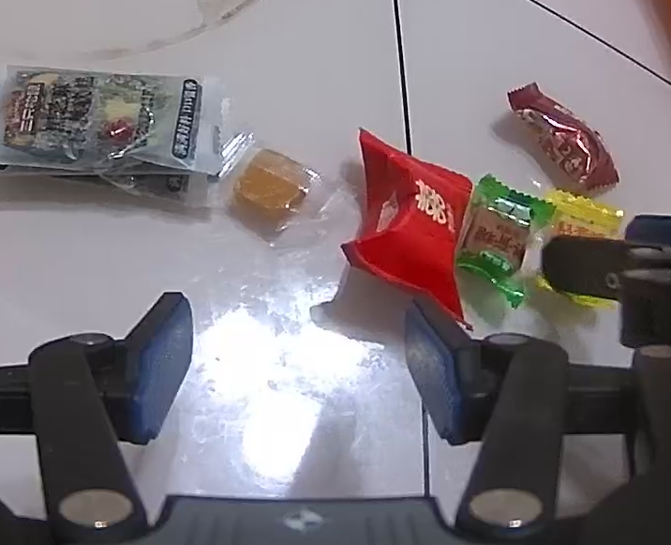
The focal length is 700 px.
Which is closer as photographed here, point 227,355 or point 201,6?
point 227,355

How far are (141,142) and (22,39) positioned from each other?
8.6 centimetres

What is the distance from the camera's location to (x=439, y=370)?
120 mm

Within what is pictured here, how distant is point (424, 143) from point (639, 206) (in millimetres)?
98

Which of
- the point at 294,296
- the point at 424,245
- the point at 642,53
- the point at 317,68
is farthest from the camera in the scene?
the point at 642,53

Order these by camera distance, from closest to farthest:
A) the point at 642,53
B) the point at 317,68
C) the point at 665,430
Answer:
the point at 665,430
the point at 317,68
the point at 642,53

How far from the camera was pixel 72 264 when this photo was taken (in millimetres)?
221

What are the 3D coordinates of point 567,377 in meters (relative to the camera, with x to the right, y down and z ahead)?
(0.033, 0.016, 0.096)

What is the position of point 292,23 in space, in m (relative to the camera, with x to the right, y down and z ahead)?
(-0.018, -0.103, 0.278)

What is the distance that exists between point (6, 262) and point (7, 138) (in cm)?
4.1

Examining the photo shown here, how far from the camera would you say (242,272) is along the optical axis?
232 mm

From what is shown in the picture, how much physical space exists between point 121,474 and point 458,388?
0.187 ft

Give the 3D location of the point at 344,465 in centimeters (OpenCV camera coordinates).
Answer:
(0.3, 6.1, 21.5)

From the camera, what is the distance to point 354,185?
253mm

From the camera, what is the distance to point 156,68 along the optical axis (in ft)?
0.840

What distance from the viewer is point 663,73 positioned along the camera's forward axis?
1.024 feet

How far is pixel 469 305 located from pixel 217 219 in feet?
0.304

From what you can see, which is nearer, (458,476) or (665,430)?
(665,430)

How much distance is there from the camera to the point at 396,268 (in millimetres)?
211

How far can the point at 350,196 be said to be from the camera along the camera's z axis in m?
0.251

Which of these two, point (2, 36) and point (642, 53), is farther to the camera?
point (642, 53)

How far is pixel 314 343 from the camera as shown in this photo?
0.228 m

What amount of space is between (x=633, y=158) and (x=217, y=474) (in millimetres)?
214
